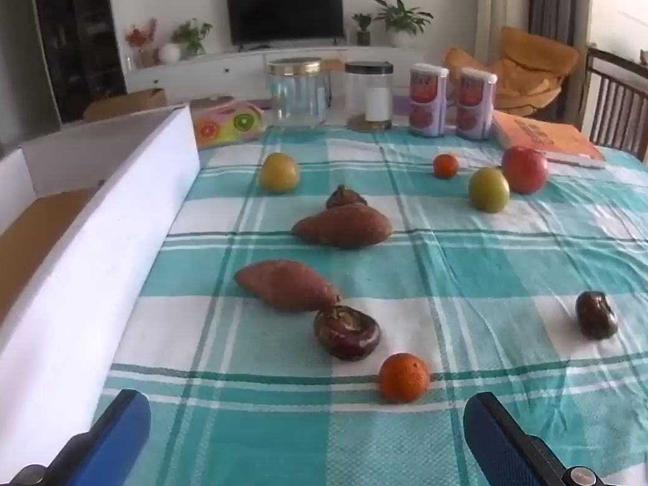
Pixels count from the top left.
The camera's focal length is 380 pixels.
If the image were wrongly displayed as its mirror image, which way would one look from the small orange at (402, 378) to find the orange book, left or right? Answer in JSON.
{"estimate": "left"}
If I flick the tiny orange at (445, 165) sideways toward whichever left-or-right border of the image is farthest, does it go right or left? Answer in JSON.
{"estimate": "left"}
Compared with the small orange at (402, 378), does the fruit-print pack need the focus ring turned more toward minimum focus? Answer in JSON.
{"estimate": "no"}
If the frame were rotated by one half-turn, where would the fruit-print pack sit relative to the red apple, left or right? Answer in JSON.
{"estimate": "right"}
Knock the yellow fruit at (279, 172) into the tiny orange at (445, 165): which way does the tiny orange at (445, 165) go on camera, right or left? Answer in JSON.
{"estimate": "right"}
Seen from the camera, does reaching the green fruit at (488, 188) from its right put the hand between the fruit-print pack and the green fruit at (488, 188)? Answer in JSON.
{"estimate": "no"}
